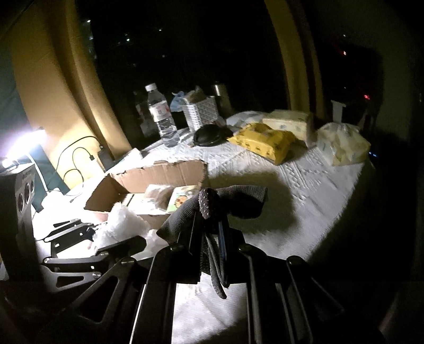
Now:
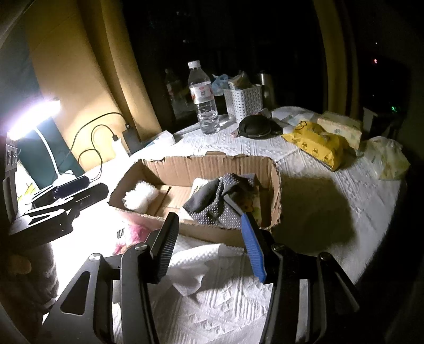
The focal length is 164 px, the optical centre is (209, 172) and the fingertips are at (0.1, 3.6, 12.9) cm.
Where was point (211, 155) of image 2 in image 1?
[157, 164]
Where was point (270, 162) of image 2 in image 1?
[202, 164]
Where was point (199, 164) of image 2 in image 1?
[150, 173]
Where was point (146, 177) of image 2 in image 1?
[115, 188]
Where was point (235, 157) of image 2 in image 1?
[175, 163]
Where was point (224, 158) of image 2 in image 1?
[167, 165]
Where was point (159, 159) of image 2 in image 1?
[122, 172]
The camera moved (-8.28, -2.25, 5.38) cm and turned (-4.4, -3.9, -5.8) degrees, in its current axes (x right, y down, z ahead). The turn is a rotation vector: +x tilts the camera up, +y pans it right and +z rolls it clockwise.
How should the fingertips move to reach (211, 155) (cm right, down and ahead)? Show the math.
Match in image 1: (157, 164)
Lens distortion: small
With the camera's turn undone = (157, 164) rotated by (4.4, 3.9, 5.8) degrees = (170, 147)
Shift in x = 170 - 211 = -41 px
Pixels from centre = 170 - 209 = -39 px
Depth = (focal length * move right - pixels from centre * move ahead) / shift = (164 * (-8.28) - (-39) * 5.38) / (-41) = (-1357.92 - (-209.82)) / (-41) = -1148.1 / (-41) = 28.0 cm
Right of the camera = (x - centre x) * depth / focal length = (211 - 209) * 28.0 / 164 = 0.3 cm
Down from the camera = (y - centre y) * depth / focal length = (155 - 172) * 28.0 / 164 = -2.9 cm
From the fingertips = (right, down, depth) - fingertips = (0.3, -2.9, 28.0) - (0.1, 3.6, 12.9) = (0.2, -6.5, 15.1) cm
Is that point where the fingertips would close? no
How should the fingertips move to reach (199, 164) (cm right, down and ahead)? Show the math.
Match in image 1: (150, 173)
Lens distortion: too large to triangulate
Depth ≈ 28.5 cm
Right of the camera = (x - centre x) * depth / focal length = (199 - 209) * 28.5 / 164 = -1.7 cm
Down from the camera = (y - centre y) * depth / focal length = (164 - 172) * 28.5 / 164 = -1.4 cm
From the fingertips = (right, down, depth) - fingertips = (-1.7, -1.4, 28.5) - (0.1, 3.6, 12.9) = (-1.8, -5.0, 15.6) cm
Is that point where the fingertips would close? no
